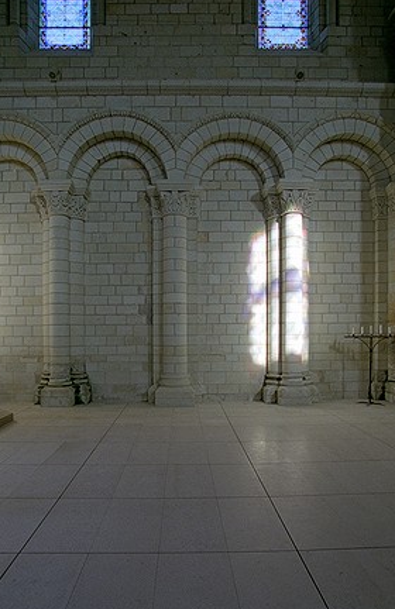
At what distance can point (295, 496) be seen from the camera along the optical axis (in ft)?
10.9

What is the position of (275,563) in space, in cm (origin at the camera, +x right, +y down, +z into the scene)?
(44, 144, 239)

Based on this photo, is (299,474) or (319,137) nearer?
(299,474)

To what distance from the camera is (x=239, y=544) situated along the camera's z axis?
2588 mm

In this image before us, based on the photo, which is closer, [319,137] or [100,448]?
[100,448]

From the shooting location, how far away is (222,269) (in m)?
8.00

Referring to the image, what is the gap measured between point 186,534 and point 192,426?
3.09 meters

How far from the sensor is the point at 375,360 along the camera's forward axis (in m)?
8.02

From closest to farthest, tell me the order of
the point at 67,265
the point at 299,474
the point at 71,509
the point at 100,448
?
the point at 71,509, the point at 299,474, the point at 100,448, the point at 67,265

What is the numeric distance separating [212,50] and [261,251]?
3744 millimetres

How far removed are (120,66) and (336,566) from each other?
8.25m

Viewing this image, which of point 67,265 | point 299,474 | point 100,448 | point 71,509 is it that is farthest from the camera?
point 67,265

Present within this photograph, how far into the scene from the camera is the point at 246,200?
811cm

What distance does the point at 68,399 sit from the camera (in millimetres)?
7282

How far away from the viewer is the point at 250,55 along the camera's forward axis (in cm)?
805

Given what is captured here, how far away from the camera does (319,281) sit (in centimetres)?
811

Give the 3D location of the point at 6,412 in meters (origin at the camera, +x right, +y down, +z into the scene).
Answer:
(-2.77, 1.57, 6.16)

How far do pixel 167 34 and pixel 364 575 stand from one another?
866 cm

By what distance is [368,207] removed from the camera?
8.25m

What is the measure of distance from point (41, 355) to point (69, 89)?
15.5ft

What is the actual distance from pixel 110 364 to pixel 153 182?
3.35 metres

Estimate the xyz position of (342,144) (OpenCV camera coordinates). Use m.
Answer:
(2.64, -2.92, 8.17)

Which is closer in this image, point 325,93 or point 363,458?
point 363,458
